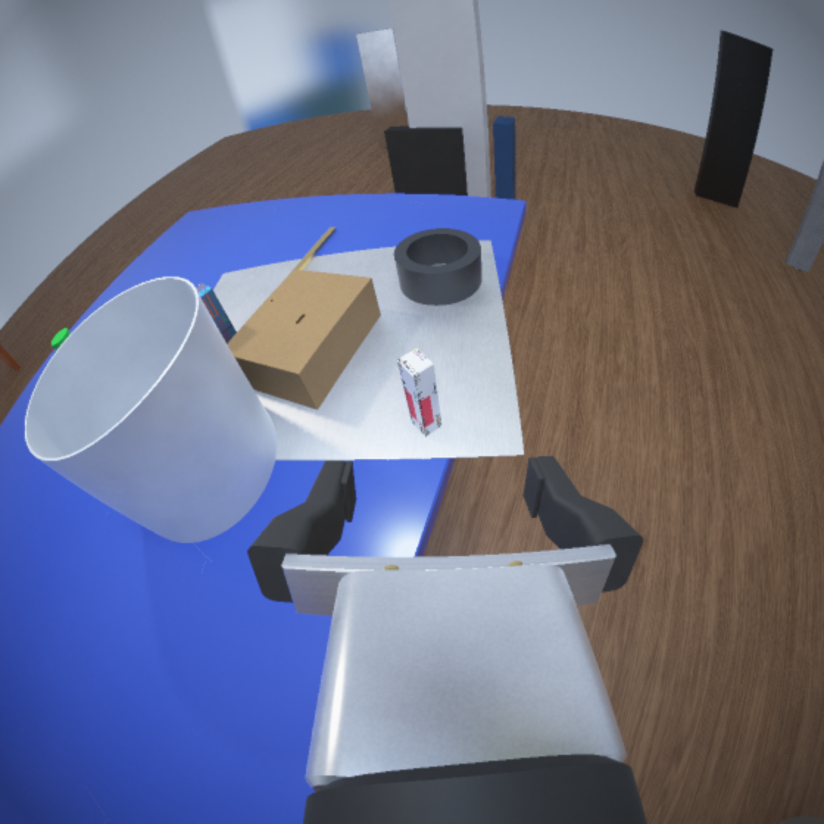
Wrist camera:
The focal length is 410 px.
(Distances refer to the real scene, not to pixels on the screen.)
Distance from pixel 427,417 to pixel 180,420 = 20.0 centimetres
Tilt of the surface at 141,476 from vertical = 2 degrees
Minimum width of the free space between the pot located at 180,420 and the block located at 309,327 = 1.0 centimetres
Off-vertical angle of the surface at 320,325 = 90 degrees
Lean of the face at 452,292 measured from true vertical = 0 degrees
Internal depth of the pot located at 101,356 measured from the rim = 16.2 centimetres
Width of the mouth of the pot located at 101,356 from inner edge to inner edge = 18.7 centimetres
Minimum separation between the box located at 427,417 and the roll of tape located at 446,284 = 15.6 centimetres
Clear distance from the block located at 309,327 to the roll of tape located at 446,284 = 4.3 centimetres
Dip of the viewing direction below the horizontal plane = 54 degrees
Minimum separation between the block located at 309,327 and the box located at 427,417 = 9.8 centimetres
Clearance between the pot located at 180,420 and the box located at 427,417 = 13.4 centimetres
